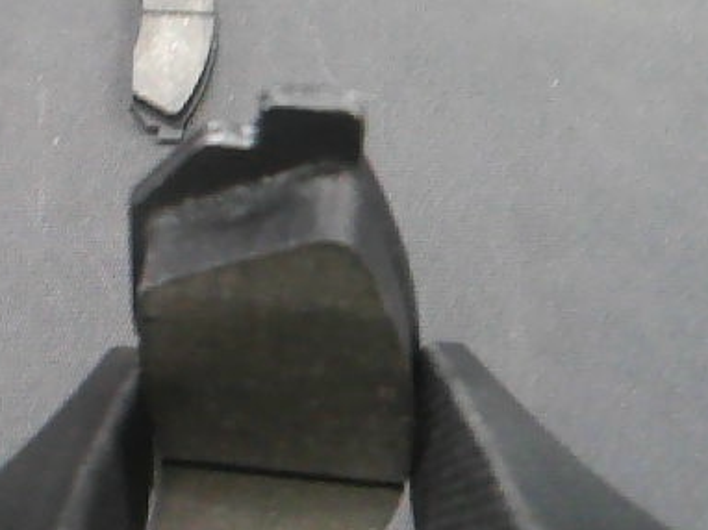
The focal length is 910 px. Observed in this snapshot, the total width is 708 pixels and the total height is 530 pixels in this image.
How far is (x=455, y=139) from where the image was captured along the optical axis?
0.41 meters

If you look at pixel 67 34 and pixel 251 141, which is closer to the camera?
pixel 251 141

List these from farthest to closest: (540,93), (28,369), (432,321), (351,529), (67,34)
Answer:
(540,93) → (67,34) → (432,321) → (28,369) → (351,529)

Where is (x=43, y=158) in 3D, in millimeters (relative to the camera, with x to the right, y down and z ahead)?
(-129, -44, 374)

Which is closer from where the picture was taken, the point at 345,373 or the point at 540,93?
the point at 345,373

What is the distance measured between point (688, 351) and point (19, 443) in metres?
0.26

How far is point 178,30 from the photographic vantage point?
0.40 meters

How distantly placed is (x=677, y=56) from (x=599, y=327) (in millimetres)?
156

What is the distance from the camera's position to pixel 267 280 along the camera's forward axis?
10.3 cm

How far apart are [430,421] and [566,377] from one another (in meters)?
0.27

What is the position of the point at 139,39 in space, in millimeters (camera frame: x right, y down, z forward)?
(-94, -99, 393)

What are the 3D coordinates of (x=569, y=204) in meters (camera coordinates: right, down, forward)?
(0.093, -0.026, 0.406)

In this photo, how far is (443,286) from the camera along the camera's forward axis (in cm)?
37.9

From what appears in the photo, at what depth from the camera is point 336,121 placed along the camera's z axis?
0.10m

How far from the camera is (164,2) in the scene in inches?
15.85

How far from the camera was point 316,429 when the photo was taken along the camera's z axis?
0.380 ft

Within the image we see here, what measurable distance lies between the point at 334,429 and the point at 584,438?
265 millimetres

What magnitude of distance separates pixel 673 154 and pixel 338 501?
34.5cm

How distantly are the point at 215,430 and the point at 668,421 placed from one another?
0.959ft

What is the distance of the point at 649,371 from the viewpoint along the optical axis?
0.38 meters

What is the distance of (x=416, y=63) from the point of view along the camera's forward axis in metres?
0.43

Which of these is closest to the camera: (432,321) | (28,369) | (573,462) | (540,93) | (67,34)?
(573,462)

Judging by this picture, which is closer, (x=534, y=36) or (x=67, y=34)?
(x=67, y=34)
